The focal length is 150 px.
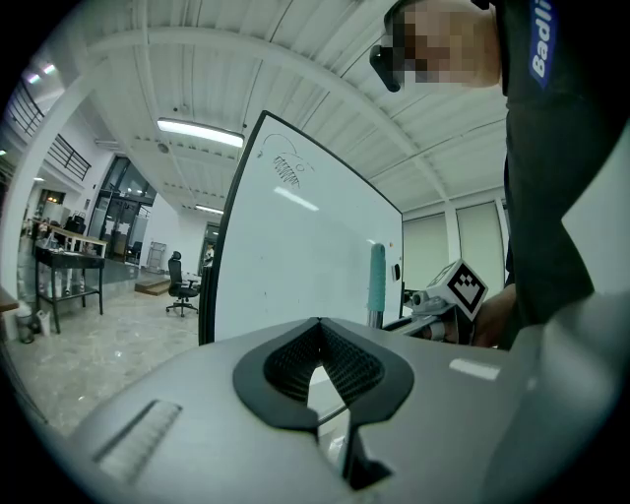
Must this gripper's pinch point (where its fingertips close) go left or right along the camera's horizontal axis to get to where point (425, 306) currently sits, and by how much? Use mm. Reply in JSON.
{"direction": "right", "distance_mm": 153}

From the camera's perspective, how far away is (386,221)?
36.58 inches

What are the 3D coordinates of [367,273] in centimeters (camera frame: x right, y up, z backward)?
(25.7, -13.4, -73.6)

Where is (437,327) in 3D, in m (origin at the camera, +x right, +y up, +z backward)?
(0.151, -0.101, -0.144)

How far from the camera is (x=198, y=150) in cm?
186.9

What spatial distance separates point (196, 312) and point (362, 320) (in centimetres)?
335.6

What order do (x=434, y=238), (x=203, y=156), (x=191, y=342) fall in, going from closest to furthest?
(x=191, y=342), (x=203, y=156), (x=434, y=238)

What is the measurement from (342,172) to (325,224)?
0.30m

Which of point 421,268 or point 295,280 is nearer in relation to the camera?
point 295,280

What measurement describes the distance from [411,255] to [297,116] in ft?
11.25

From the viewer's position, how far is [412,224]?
10.500 ft

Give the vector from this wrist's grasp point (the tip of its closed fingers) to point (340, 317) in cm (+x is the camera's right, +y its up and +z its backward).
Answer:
(8.7, -24.1, -47.6)

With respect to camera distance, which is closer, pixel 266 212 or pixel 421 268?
pixel 266 212

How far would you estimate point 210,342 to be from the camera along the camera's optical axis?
0.29 meters

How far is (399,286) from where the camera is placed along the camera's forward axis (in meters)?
1.01

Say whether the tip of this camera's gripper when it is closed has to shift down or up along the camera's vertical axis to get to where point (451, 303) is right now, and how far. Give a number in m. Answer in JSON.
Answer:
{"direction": "down", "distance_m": 0.021}

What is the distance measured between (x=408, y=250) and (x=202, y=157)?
4594mm

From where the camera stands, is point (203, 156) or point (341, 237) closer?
point (341, 237)

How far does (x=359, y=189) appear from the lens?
2.452ft

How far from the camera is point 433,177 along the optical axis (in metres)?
1.88

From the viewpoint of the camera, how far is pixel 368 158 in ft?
6.69

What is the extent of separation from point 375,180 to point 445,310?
115.12 inches

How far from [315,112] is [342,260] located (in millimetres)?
1767

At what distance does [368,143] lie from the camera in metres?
1.74

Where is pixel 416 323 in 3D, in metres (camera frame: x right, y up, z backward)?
(0.131, -0.100, -0.162)

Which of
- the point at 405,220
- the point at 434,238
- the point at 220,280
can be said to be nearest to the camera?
the point at 220,280

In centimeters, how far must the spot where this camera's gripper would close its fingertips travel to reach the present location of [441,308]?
16.5
